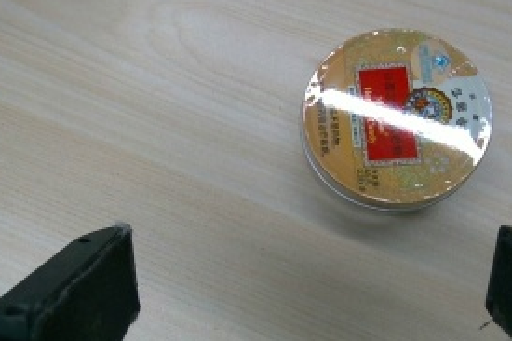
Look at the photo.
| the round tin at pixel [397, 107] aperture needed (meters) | 0.067 |
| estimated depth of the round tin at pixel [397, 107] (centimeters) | 14.9 |
